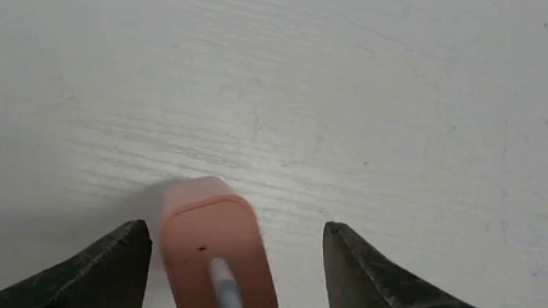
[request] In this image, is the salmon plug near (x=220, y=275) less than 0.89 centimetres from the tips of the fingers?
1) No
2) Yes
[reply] 1
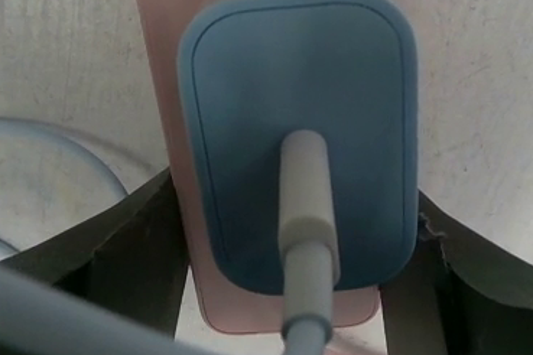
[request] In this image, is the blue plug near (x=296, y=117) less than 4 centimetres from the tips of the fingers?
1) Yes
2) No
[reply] 2
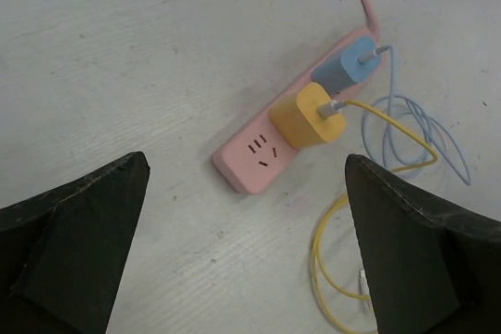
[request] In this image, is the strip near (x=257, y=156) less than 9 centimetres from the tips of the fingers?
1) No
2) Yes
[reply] 1
